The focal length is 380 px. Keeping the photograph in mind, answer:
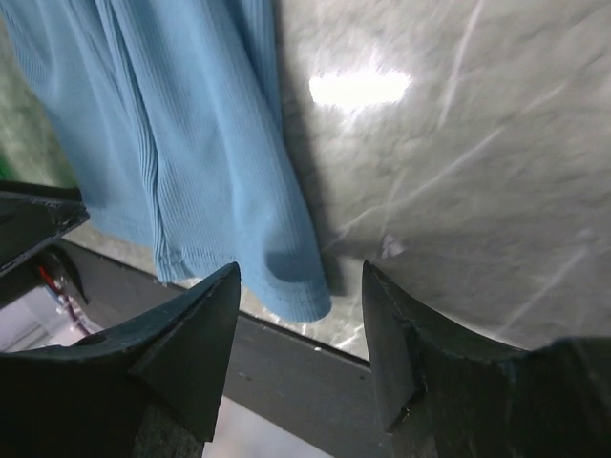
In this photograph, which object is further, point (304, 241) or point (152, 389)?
point (304, 241)

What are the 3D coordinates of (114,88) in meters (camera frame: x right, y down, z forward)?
(-0.084, -0.059, 0.157)

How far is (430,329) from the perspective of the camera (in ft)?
0.272

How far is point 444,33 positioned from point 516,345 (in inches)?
4.10

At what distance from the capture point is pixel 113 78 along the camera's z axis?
0.155 m

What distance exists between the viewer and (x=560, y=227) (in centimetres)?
10.0

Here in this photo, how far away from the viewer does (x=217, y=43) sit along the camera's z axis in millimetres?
114

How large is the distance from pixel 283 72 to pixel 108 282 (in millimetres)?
292

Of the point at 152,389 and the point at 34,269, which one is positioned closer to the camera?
the point at 152,389

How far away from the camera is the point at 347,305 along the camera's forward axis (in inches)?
6.65

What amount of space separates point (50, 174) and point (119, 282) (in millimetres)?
101

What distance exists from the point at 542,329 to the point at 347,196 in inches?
3.06

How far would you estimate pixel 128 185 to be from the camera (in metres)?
0.201

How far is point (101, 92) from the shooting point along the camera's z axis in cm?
16.5

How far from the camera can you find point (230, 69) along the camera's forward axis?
0.117 m

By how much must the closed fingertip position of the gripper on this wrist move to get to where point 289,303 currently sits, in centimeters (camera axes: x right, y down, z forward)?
(-0.4, 1.4, 0.8)

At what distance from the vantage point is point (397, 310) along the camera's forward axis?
96mm

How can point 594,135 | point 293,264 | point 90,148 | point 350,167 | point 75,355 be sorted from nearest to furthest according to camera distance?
point 75,355, point 594,135, point 350,167, point 293,264, point 90,148

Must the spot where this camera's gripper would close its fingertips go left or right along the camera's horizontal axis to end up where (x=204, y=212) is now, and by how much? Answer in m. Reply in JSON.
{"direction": "left", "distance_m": 0.044}

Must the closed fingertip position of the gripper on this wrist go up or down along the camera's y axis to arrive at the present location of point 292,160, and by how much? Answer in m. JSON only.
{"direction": "up", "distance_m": 0.043}

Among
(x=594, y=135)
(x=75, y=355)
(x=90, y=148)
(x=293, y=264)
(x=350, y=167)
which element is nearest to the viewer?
(x=75, y=355)

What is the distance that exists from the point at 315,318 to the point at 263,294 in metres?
0.026

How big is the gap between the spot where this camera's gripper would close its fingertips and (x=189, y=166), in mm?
65

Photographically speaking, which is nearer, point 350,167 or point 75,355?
point 75,355

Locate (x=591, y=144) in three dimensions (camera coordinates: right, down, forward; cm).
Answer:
(6.5, -1.9, 8.6)

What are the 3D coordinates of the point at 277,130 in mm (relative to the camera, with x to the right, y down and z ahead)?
(-12, -33, 128)

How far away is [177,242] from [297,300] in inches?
2.82
